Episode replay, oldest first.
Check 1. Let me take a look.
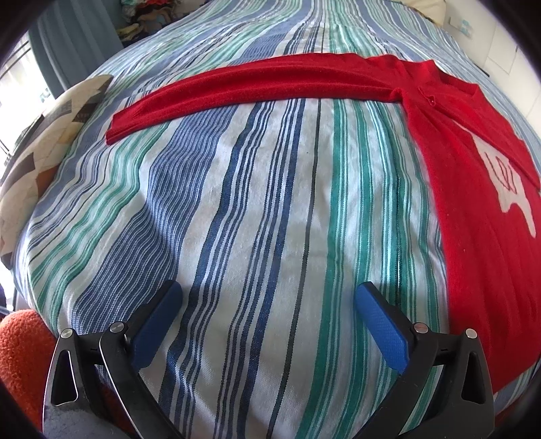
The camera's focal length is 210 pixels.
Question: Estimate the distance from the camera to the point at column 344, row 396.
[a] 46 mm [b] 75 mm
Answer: b

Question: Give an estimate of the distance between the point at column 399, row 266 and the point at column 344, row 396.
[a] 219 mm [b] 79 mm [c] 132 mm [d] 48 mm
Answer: b

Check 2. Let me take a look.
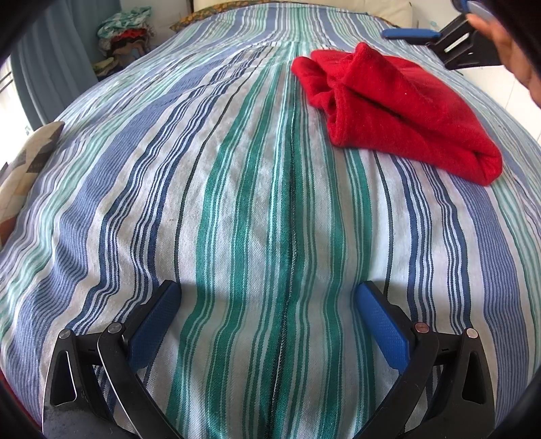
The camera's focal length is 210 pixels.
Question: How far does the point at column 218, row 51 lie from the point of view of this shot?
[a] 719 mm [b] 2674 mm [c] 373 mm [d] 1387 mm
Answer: c

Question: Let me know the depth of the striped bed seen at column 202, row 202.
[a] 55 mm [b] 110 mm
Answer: b

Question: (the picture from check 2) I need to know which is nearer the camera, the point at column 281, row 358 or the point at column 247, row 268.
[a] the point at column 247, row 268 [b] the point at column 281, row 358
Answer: b

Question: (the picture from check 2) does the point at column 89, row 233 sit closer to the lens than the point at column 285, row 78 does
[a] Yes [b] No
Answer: a

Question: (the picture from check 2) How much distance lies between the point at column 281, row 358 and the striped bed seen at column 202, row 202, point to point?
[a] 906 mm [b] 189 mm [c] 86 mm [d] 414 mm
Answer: c

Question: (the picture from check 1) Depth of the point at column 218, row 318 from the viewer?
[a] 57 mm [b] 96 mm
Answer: b

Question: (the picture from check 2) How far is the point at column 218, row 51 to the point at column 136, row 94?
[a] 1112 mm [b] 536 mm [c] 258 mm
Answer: c

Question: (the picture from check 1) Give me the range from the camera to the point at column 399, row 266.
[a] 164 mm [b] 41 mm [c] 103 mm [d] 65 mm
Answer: c

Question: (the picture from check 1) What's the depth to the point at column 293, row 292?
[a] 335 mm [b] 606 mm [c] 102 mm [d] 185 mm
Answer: c

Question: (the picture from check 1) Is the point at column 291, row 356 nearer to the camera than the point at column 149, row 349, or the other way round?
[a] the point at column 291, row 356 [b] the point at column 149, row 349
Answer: b

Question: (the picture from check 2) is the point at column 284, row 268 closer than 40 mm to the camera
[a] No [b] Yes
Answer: a

